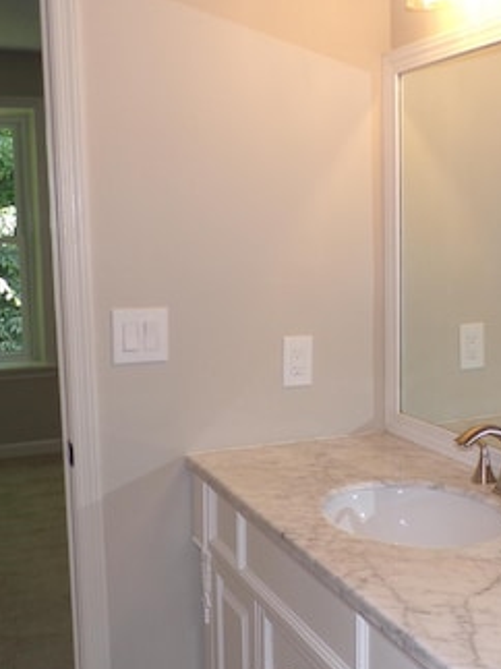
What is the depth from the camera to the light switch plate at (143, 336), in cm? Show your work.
Edges: (111, 334), (169, 334)
Actual size across the view: about 13.2 cm
Apparent size = 169 - 111 = 58 px
Focal length: about 860 px
Depth = focal length * actual size / apparent size = 860 * 13.2 / 58 = 195.7 cm
